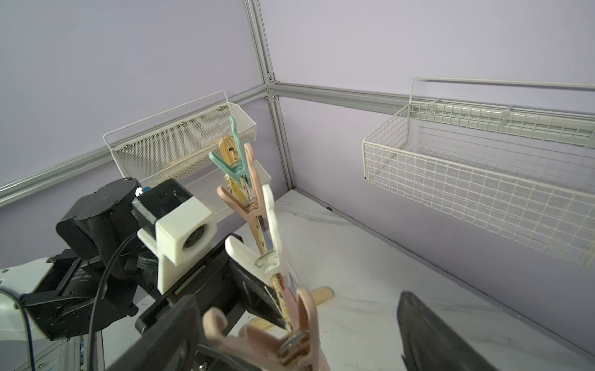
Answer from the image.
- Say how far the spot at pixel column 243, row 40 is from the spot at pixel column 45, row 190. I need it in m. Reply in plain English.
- Straight-line distance, the spot at pixel column 243, row 40 to the spot at pixel column 45, row 190: 0.602 meters.
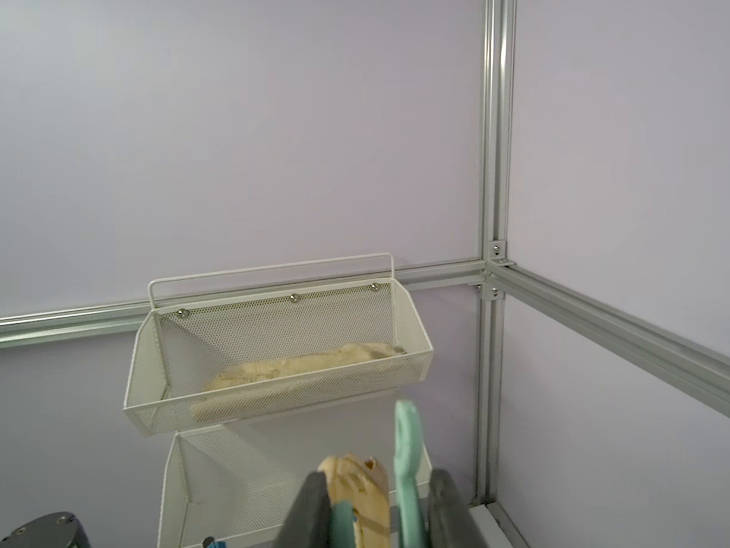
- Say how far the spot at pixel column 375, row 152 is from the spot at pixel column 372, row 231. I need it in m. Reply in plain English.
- Straight-line distance, the spot at pixel column 375, row 152 to the spot at pixel column 372, row 231: 0.103 meters.
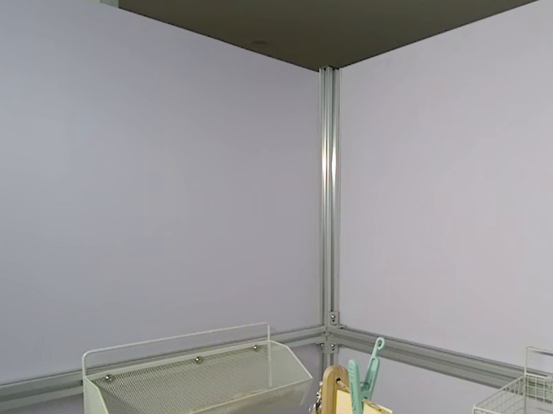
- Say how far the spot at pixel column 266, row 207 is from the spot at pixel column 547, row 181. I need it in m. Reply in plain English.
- Straight-line distance, the spot at pixel column 266, row 207 to the spot at pixel column 547, row 181: 0.543 meters.
